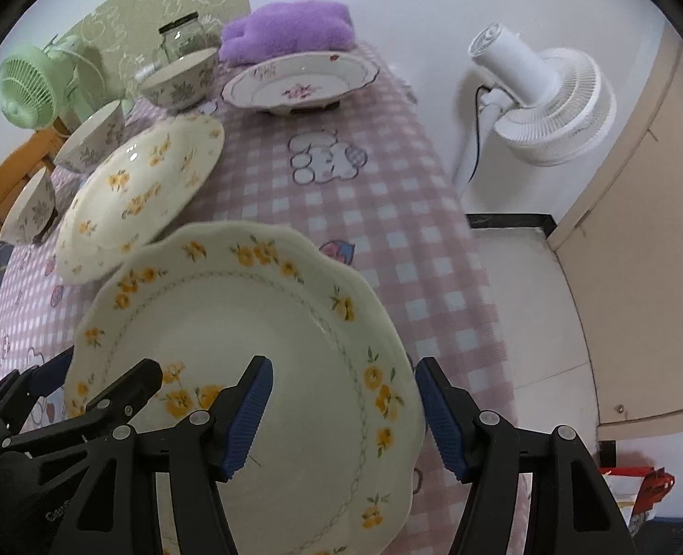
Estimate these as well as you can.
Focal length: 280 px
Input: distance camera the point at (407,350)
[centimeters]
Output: 14.6 cm
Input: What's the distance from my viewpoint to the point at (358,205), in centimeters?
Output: 19.3 cm
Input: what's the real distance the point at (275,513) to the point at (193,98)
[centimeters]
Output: 43.7 cm
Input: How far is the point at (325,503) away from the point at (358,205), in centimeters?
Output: 18.0 cm
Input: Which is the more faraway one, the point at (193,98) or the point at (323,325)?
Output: the point at (193,98)
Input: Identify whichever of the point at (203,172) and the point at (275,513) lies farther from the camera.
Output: the point at (203,172)
